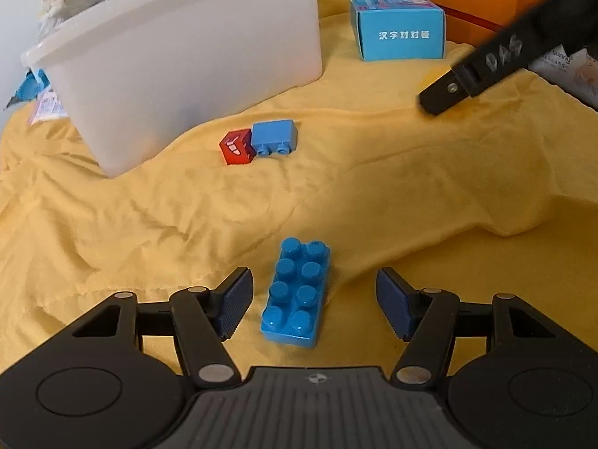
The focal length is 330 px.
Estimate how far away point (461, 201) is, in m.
0.183
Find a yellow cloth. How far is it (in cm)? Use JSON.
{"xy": [404, 194], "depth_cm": 19.4}
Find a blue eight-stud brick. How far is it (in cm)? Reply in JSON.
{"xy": [299, 293], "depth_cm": 13.9}
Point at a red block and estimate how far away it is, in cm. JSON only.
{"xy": [236, 147], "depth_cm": 23.0}
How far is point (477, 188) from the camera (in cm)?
18.8
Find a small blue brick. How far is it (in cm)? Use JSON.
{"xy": [274, 136], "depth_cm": 23.4}
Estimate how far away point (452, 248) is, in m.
0.165
